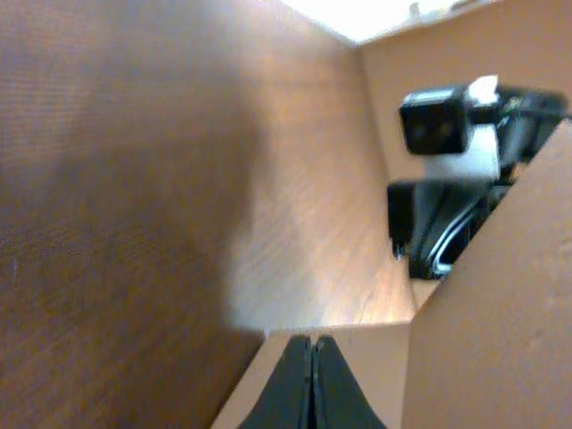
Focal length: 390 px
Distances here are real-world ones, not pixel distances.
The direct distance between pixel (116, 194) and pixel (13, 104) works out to 5 cm.
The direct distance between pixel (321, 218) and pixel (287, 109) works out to 12 cm.
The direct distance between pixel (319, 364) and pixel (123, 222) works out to 14 cm.
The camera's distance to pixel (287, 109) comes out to 39 cm.
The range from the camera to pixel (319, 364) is 8 cm.
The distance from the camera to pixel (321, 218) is 42 cm.
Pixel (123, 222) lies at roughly 18 cm from the camera.
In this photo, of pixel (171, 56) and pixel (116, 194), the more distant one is pixel (171, 56).
